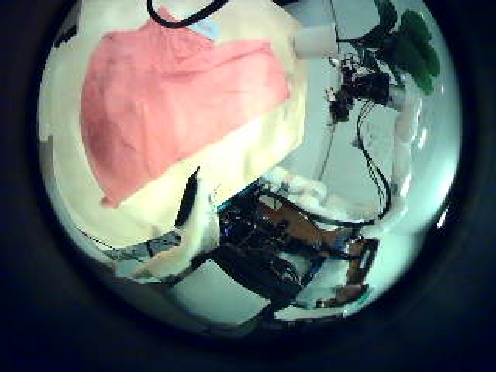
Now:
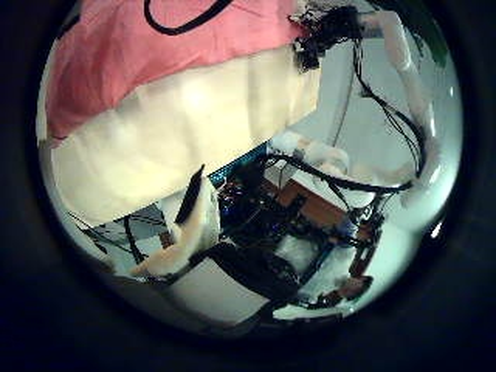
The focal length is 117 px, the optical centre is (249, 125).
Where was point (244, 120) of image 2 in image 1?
[240, 167]
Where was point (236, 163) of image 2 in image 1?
[234, 196]
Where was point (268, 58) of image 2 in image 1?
[258, 119]
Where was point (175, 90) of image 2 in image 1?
[194, 158]
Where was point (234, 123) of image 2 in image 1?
[234, 171]
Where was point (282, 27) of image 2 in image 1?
[270, 91]
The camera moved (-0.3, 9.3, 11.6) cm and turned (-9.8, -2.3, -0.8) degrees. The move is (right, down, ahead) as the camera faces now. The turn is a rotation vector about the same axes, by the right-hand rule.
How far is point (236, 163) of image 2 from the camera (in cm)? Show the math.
In image 1: (234, 196)
Lens distortion: too large to triangulate
Depth ≈ 42.2 cm
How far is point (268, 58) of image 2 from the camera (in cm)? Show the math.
In image 1: (258, 119)
Lens distortion: too large to triangulate
Depth ≈ 29.0 cm
